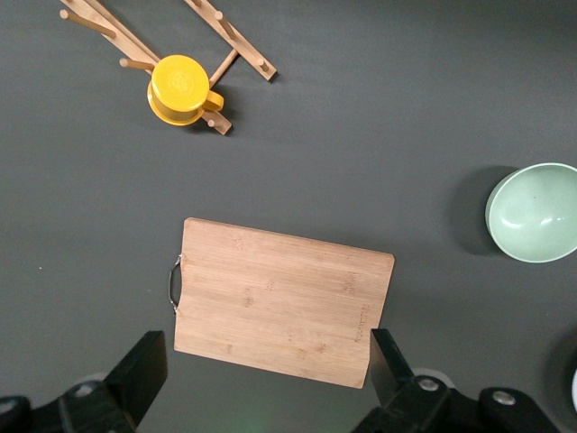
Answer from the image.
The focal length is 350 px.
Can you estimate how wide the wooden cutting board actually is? The width of the wooden cutting board is 32.4 cm.
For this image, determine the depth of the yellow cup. The distance from the camera to the yellow cup is 41.4 cm.
